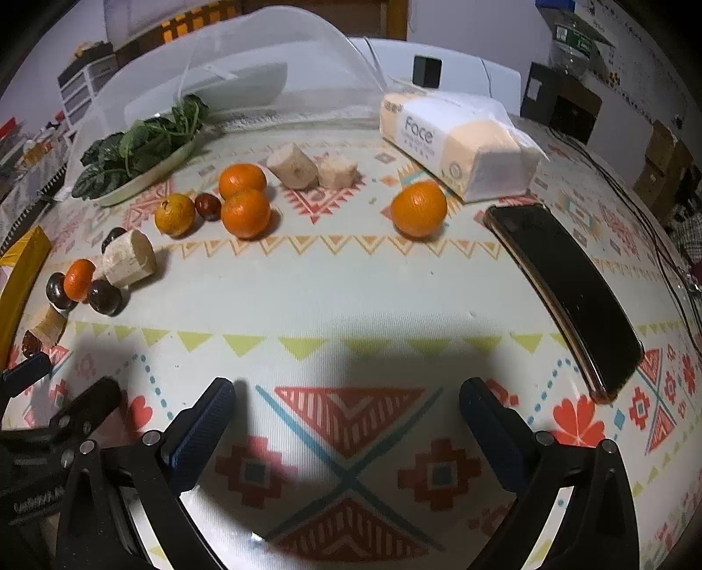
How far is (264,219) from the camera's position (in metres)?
0.158

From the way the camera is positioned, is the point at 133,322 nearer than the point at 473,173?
Yes

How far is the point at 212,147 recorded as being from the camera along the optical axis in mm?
273

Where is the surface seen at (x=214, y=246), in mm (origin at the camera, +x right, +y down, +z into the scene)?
(-91, -39, 167)

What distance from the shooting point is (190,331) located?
13.1 centimetres

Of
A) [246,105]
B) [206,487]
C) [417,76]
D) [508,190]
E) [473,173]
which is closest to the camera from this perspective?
[206,487]

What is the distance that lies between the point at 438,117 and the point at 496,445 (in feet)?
0.732

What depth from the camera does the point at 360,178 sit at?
20.8 centimetres

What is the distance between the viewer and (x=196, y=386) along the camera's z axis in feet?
0.376

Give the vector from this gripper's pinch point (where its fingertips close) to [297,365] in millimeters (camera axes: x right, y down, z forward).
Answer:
(-24, -7, -7)

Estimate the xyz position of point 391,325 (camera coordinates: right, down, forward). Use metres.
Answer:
(0.022, 0.011, 0.133)

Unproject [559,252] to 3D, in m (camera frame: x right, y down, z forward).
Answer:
(0.154, -0.036, 0.148)

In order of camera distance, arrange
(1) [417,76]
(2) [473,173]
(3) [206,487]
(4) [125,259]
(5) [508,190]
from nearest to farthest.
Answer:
(3) [206,487] < (4) [125,259] < (2) [473,173] < (5) [508,190] < (1) [417,76]

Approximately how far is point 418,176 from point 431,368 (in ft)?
0.558

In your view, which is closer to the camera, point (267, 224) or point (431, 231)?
point (431, 231)

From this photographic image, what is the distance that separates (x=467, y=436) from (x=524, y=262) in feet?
0.380

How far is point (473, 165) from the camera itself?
157 mm

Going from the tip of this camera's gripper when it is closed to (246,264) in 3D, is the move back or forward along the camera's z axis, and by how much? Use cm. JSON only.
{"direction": "forward", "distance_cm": 2.8}

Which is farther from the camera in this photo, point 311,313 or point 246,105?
point 246,105

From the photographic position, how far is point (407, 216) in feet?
0.485

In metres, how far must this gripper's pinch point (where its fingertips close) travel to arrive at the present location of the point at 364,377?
0.013

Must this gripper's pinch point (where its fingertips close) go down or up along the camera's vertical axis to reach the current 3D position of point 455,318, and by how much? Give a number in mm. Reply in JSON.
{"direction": "up", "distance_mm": 28}

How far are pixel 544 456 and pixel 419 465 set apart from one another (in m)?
0.056

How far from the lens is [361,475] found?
0.094 meters

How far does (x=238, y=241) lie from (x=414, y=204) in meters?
0.115

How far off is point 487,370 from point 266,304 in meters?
0.120

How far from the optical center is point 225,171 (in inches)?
6.65
